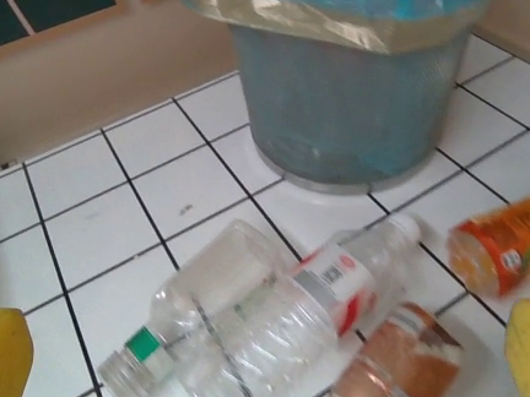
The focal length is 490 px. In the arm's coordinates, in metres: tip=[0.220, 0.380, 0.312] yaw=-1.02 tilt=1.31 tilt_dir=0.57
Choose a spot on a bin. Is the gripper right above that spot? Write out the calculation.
Bin: at (352, 37)
Where the gripper would land: below the image
Error right in the image: about 0.057 m
Error up in the image: about 0.253 m
Image right, in the arm's axes = (cos(yaw), sin(yaw)) = (cos(-1.02), sin(-1.02)) = (0.523, -0.852)
Image up, in the arm's axes = (-sin(yaw), cos(yaw)) = (0.852, 0.523)
Move = error right * image right + error up * image up = 0.057 * (0.523, -0.852) + 0.253 * (0.852, 0.523) = (0.245, 0.084) m
New position = tip + move = (0.220, 0.380) + (0.245, 0.084) = (0.465, 0.464) m
Distance to move = sqrt(0.245^2 + 0.084^2) = 0.259 m
Lined up (within 0.02 m)? 0.259 >= 0.02, so no
